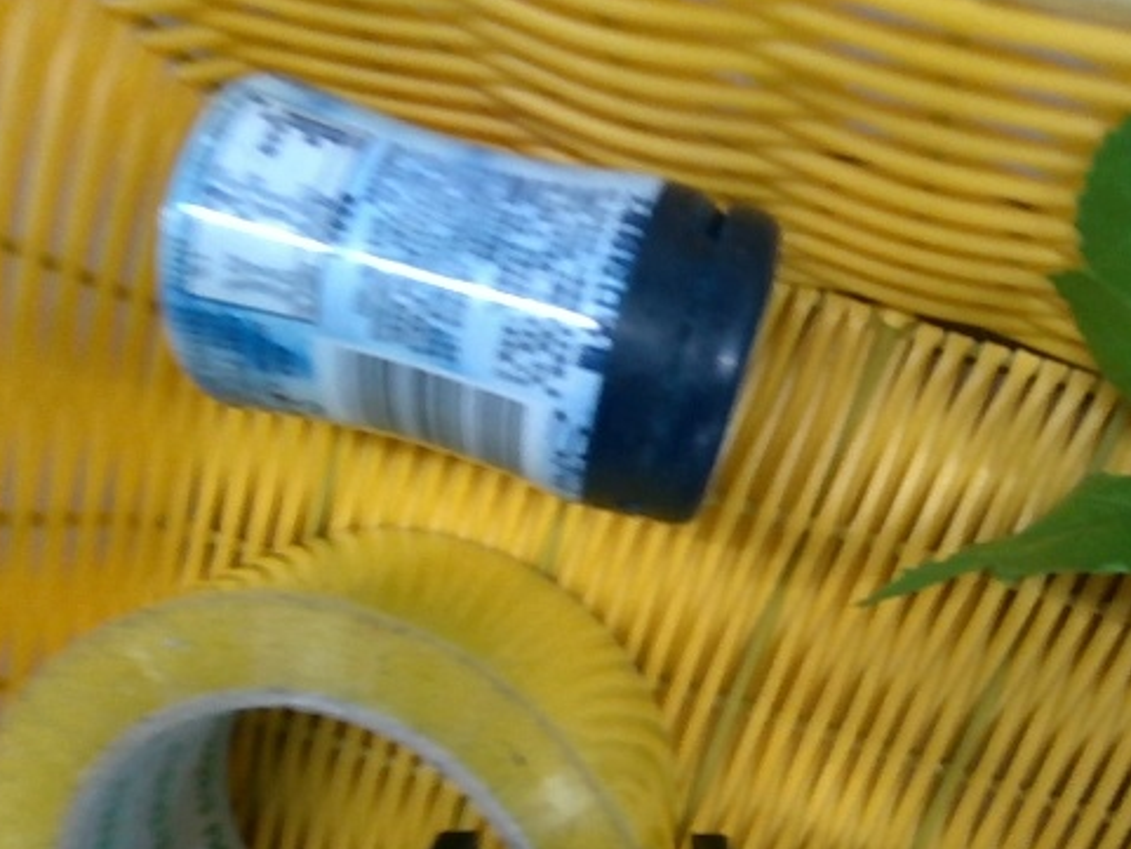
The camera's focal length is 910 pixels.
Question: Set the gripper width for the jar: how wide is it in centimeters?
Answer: The estimated width of the jar is 4.1 centimetres.

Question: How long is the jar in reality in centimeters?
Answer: The longest visible dimension of the jar is 7.7 centimetres.

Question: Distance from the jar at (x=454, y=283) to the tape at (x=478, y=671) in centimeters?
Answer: Measured point to point, the tape and the jar are 5.3 centimetres apart.

